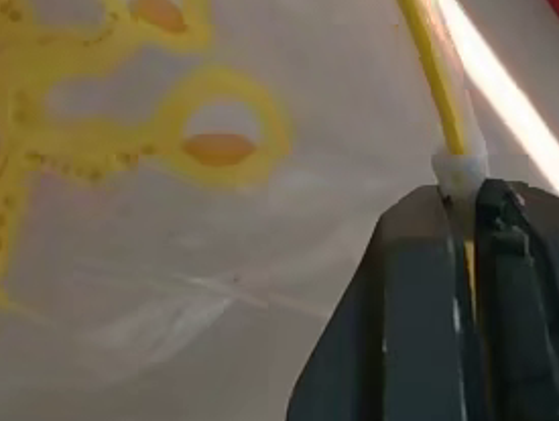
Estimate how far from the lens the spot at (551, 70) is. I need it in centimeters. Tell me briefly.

From the lens, the spot at (551, 70) is about 36.0cm away.

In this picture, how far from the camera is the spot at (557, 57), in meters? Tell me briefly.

Seen from the camera, the spot at (557, 57) lies at a depth of 0.366m.

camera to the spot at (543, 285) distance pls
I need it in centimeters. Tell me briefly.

Seen from the camera, the spot at (543, 285) lies at a depth of 7.0cm.

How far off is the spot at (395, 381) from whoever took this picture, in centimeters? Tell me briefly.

The depth of the spot at (395, 381) is 6.3cm.

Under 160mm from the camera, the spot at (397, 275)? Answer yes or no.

Yes

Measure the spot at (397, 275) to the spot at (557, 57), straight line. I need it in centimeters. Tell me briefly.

The actual distance between the spot at (397, 275) and the spot at (557, 57) is close to 32.8cm.

